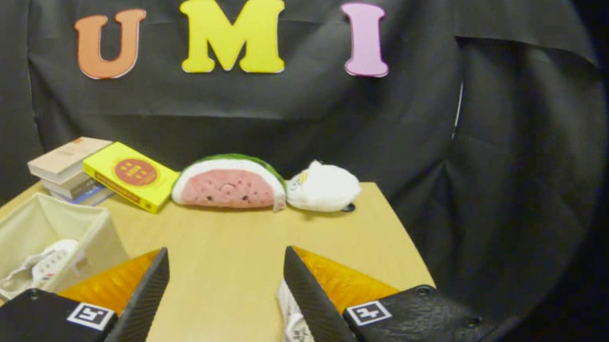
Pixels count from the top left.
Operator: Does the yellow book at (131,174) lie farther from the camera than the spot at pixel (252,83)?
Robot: nope
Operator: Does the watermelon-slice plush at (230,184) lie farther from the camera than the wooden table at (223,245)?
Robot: yep
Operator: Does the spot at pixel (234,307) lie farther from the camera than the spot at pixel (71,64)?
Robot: nope
